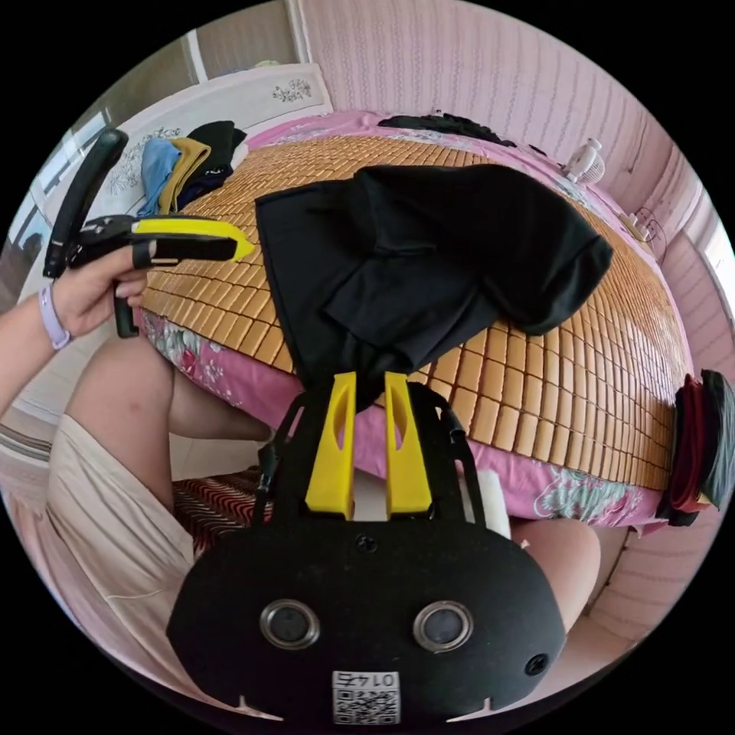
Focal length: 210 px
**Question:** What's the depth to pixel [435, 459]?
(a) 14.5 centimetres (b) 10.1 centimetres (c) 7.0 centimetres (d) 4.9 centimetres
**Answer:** c

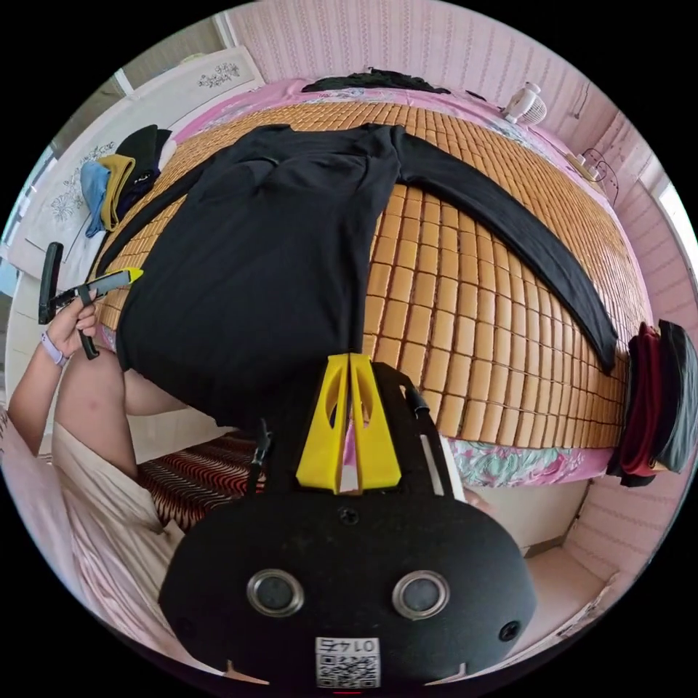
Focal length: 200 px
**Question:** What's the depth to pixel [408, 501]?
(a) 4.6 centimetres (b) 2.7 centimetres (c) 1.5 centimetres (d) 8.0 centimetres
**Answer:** a

